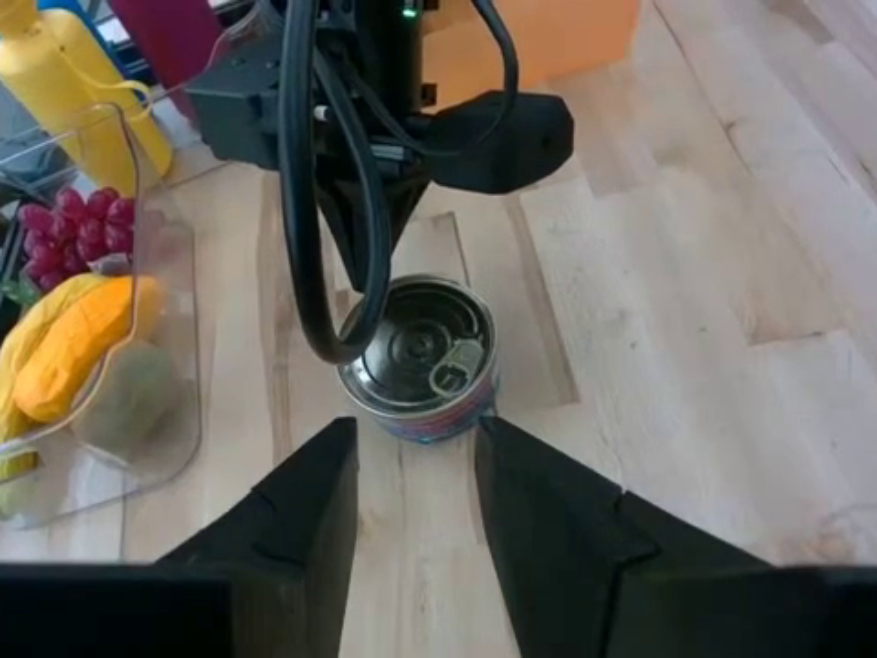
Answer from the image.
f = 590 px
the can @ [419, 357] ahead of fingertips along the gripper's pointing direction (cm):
17.8
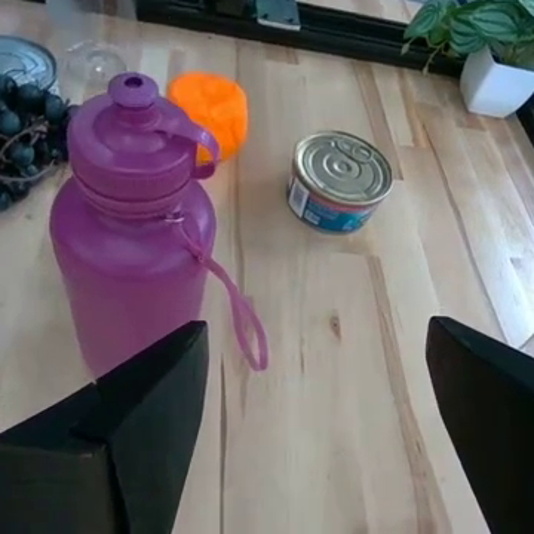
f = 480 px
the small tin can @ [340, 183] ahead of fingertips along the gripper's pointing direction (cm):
29.2
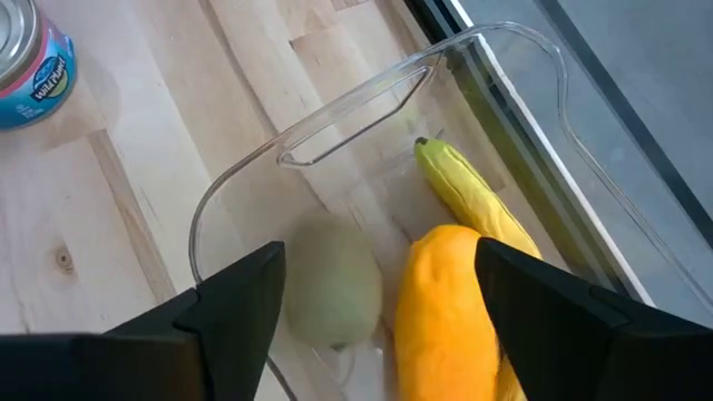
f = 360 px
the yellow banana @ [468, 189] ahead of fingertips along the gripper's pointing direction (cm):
10.1
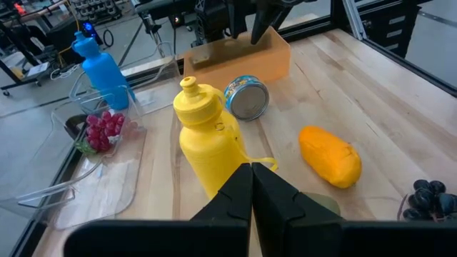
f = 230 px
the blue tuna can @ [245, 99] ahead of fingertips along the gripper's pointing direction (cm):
33.3
